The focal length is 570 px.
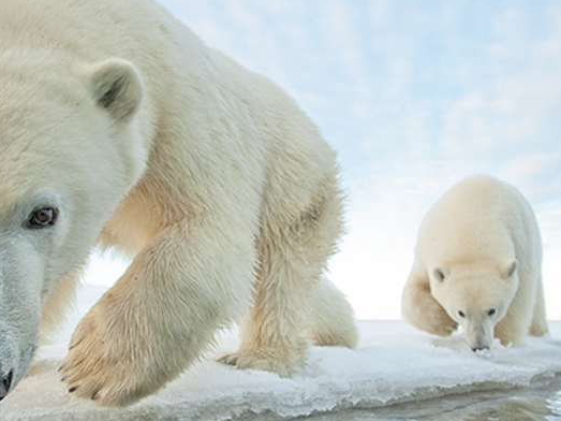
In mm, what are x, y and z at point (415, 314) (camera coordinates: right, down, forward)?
(1580, 1221, 6621)

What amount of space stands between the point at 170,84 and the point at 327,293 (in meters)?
2.56

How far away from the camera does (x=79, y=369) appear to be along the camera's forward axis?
2090mm

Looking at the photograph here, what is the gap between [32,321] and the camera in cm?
157

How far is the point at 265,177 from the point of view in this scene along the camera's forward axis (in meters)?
3.05

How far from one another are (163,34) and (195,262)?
3.27 feet

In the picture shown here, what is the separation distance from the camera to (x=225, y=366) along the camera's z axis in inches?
115

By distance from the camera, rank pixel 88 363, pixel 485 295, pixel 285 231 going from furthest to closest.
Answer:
pixel 485 295, pixel 285 231, pixel 88 363

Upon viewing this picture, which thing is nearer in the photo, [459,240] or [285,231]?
[285,231]

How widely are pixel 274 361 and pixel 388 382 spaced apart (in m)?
0.63

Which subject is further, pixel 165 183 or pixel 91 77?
pixel 165 183

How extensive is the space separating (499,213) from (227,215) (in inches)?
170

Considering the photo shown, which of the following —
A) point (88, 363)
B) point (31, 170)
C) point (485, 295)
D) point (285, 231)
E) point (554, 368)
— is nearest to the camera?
point (31, 170)

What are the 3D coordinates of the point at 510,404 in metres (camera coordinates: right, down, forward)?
(1.19, 1.01, 2.90)

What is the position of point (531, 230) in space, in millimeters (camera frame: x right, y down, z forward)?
(2808, 235, 6438)

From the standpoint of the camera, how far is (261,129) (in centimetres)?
303

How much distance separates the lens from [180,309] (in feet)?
6.89

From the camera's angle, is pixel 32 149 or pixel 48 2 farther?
pixel 48 2

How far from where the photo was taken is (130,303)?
207cm

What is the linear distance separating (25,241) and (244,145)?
1.27 metres

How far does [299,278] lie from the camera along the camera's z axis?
3.22 m

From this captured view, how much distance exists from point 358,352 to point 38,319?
8.33ft

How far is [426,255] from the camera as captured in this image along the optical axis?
20.3ft
